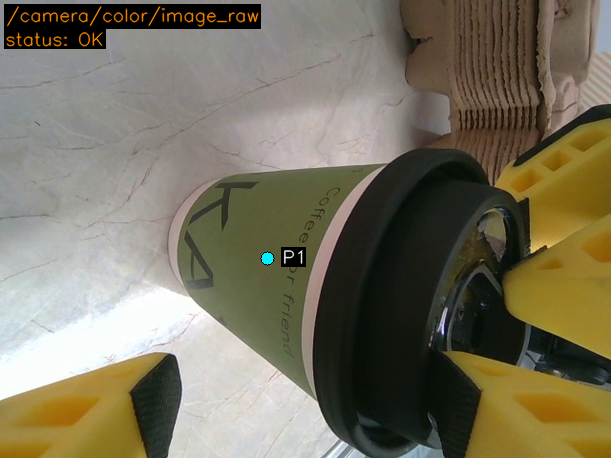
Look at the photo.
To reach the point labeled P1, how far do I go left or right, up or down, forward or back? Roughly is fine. It's 10 millimetres left, 20 millimetres up and 22 millimetres forward.
